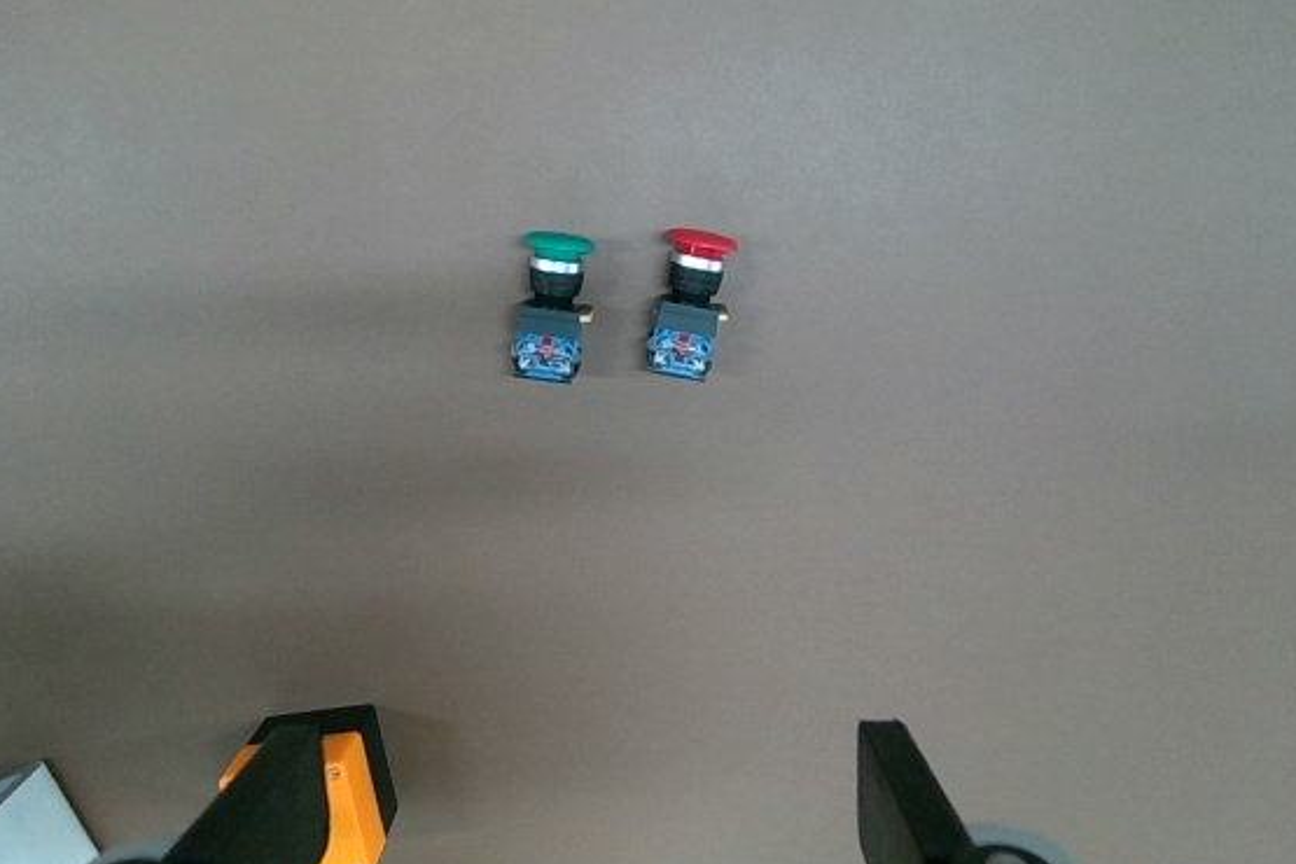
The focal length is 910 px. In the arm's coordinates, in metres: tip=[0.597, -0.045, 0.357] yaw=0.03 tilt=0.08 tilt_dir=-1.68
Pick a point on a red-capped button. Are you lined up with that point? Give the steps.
Red-capped button: pixel (706, 244)
Going straight down, the gripper lands at: (634, 391)
Offset right in the picture ≈ 0.040 m
Offset up in the picture ≈ 0.083 m
Picture right, in the arm's axes = (cos(yaw), sin(yaw)) = (cos(0.03), sin(0.03)) = (1.000, 0.030)
Picture up, in the arm's axes = (-sin(yaw), cos(yaw)) = (-0.030, 1.000)
Move = offset right × picture right + offset up × picture up = 0.040 × (1.000, 0.030) + 0.083 × (-0.030, 1.000) = (0.038, 0.084) m
Goal = tip + move = (0.597, -0.045) + (0.038, 0.084) = (0.635, 0.039) m
Distance to move = √(0.038² + 0.084²) = 0.092 m
Lined up (within 0.02 m)? 0.092 ≥ 0.02, so no
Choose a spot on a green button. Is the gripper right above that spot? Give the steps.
Green button: pixel (556, 244)
Going straight down, the gripper lands at: (634, 391)
Offset right in the picture ≈ -0.039 m
Offset up in the picture ≈ 0.083 m
Picture right, in the arm's axes = (cos(yaw), sin(yaw)) = (cos(0.03), sin(0.03)) = (1.000, 0.030)
Picture up, in the arm's axes = (-sin(yaw), cos(yaw)) = (-0.030, 1.000)
Move = offset right × picture right + offset up × picture up = -0.039 × (1.000, 0.030) + 0.083 × (-0.030, 1.000) = (-0.041, 0.082) m
Goal = tip + move = (0.597, -0.045) + (-0.041, 0.082) = (0.556, 0.037) m
Distance to move = √((-0.041)² + 0.082²) = 0.092 m
Lined up (within 0.02 m)? 0.092 ≥ 0.02, so no
